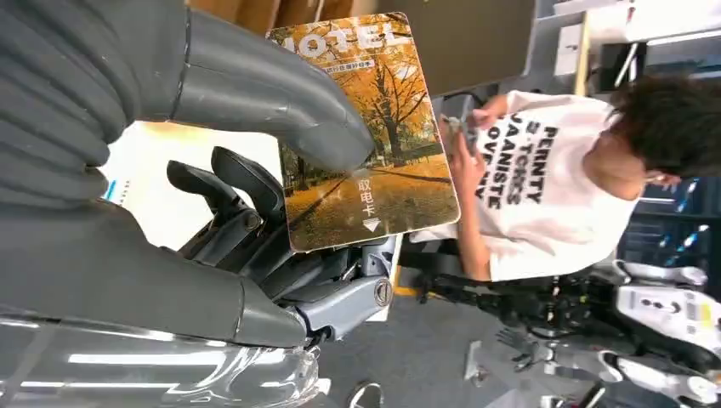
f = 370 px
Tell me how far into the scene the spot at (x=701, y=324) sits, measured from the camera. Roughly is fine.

~146 cm

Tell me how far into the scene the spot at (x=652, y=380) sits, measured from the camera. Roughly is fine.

~143 cm

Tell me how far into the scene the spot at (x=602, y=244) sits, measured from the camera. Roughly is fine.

~88 cm

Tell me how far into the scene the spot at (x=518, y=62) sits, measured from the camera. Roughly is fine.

~34 cm

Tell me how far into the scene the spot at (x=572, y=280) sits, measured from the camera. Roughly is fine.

~186 cm

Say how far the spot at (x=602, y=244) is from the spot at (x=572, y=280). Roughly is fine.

~113 cm

